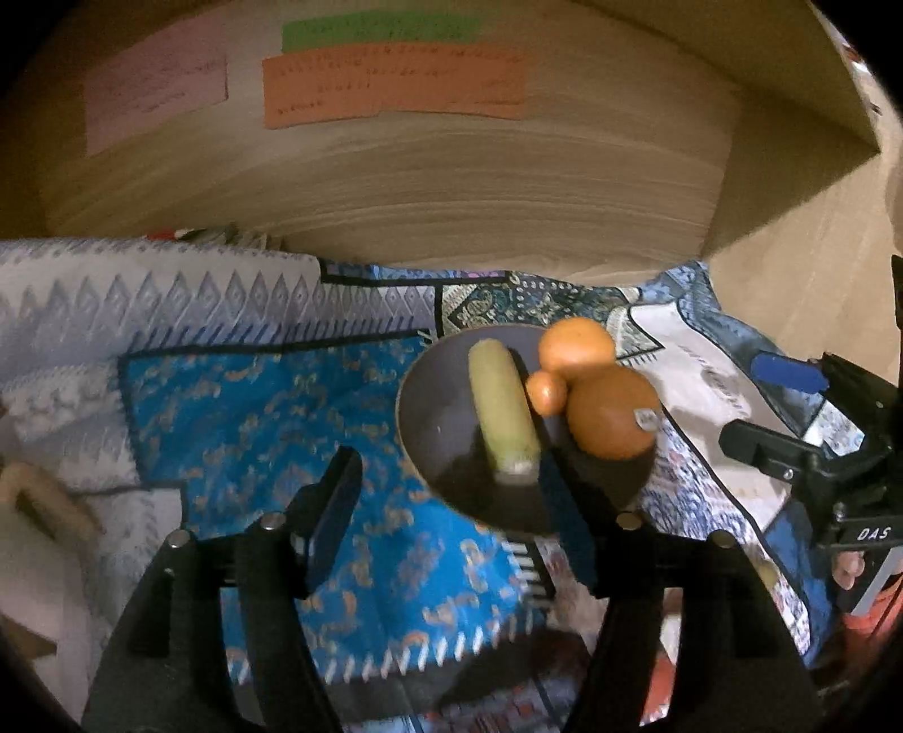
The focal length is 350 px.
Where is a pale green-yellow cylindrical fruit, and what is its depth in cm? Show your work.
Location: (501, 411)
Edges: (478, 420), (528, 406)
Size in the image = √((528 - 478)² + (420 - 406)²) = 52 px
Real size ≈ 3.4 cm
Distance from the camera = focal length × real size / size in the image = 350 × 3.4 / 52 = 22.9 cm
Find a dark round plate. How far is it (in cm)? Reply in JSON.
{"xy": [446, 467], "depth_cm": 21.5}
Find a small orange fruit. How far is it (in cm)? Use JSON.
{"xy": [546, 392], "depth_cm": 24.0}
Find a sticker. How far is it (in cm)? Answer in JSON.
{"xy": [646, 419], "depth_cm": 19.1}
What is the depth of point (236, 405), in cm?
19.6
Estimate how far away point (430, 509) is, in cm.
20.3
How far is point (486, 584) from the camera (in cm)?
16.8
